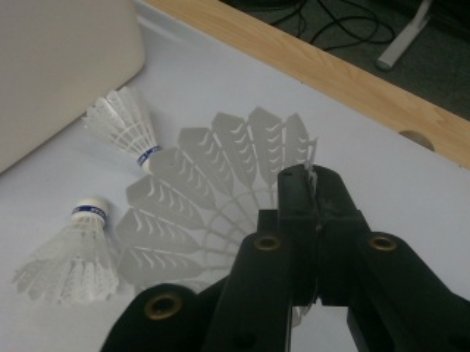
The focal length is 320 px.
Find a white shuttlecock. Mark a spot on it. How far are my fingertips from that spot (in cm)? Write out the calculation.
Where the fingertips would meet: pixel (299, 194), depth ≈ 11.2 cm
White shuttlecock: pixel (68, 275), depth ≈ 24.5 cm
Forward = object depth − fingertip depth = 24.5 − 11.2 = 13.3 cm
Right of the fingertips ≈ -16.7 cm
Down from the fingertips ≈ 7.0 cm
Straight-line distance = √(forward² + right² + down²) = √(13.3² + (-16.7)² + 7.0²) = 22.5 cm
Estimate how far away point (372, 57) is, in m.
1.42
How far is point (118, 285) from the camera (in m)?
0.24
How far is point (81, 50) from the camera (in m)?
0.28
